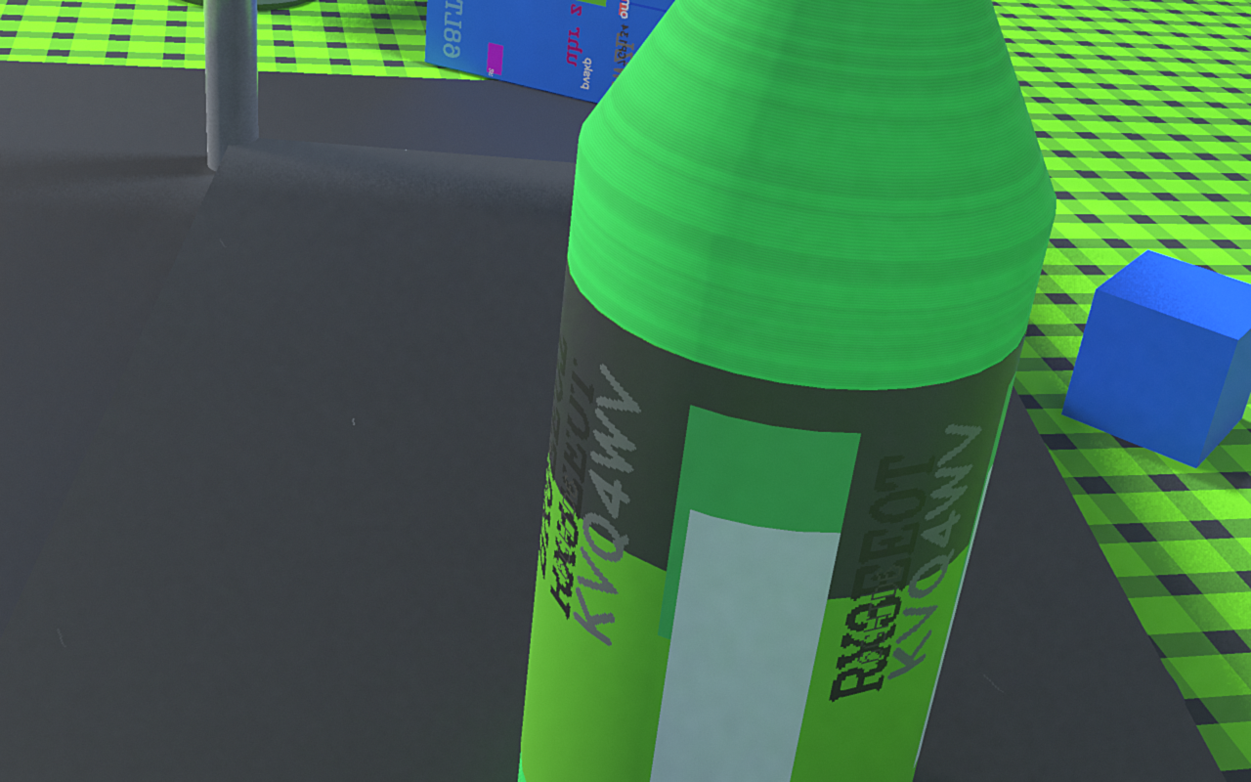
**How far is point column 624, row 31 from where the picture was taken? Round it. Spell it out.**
Sixty-three centimetres

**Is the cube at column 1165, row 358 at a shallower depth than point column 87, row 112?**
Yes

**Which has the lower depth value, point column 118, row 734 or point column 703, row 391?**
Point column 703, row 391

